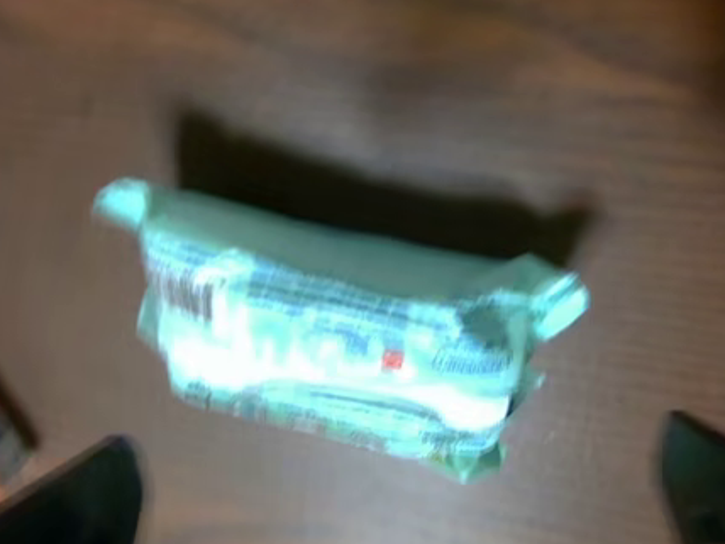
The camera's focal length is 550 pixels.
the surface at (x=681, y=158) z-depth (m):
0.13
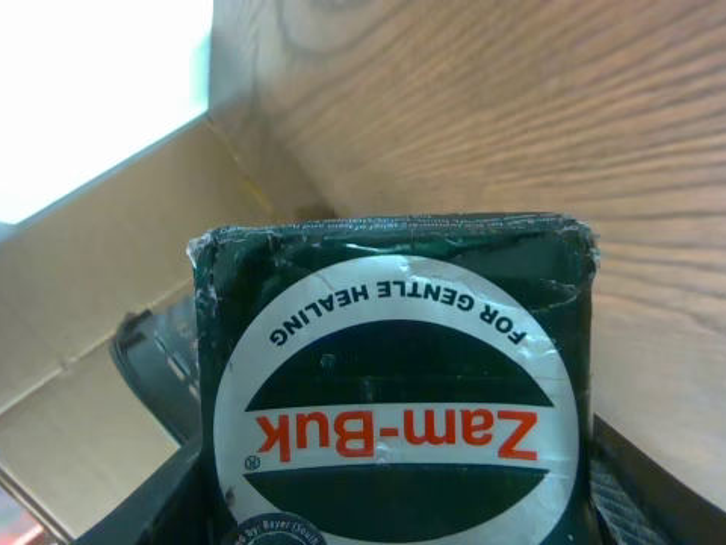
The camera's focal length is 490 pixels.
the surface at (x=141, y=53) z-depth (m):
0.56
